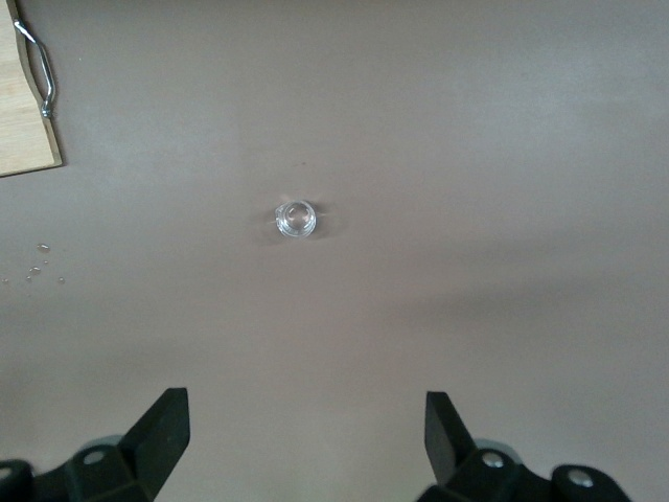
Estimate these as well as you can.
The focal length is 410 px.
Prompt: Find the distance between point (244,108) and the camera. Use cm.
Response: 53.0 cm

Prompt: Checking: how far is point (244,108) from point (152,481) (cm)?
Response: 48.6 cm

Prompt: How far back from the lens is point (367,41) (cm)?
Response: 51.9 cm

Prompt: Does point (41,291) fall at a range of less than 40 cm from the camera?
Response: no

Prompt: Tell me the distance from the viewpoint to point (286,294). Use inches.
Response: 22.7 in

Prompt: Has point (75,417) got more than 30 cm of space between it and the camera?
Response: yes

